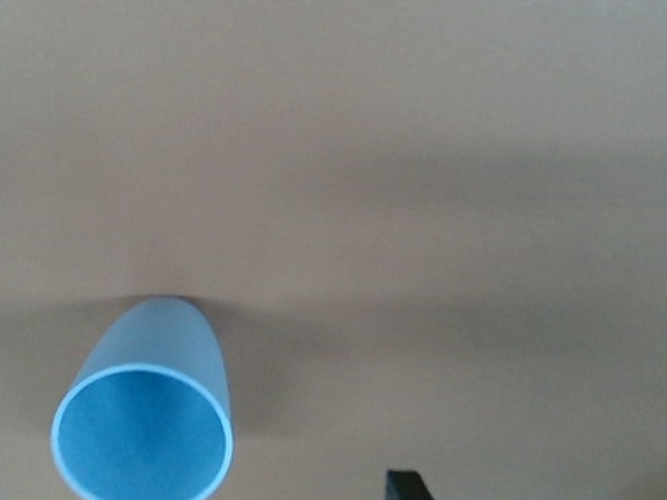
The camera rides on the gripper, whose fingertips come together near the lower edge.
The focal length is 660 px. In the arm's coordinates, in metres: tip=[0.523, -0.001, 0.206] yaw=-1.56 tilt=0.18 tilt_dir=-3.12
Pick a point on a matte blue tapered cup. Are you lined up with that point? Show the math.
Matte blue tapered cup: at (143, 429)
Where the gripper would land: (216, 245)
Offset right in the picture ≈ -0.037 m
Offset up in the picture ≈ -0.084 m
Picture right, in the arm's axes = (cos(yaw), sin(yaw)) = (cos(-1.56), sin(-1.56)) = (0.011, -1.000)
Picture up, in the arm's axes = (-sin(yaw), cos(yaw)) = (1.000, 0.011)
Move = offset right * picture right + offset up * picture up = -0.037 * (0.011, -1.000) + (-0.084) * (1.000, 0.011) = (-0.084, 0.036) m
New position = tip + move = (0.523, -0.001) + (-0.084, 0.036) = (0.439, 0.035) m
Distance to move = sqrt((-0.084)^2 + 0.036^2) = 0.091 m
Lined up (within 0.02 m)? 0.091 >= 0.02, so no
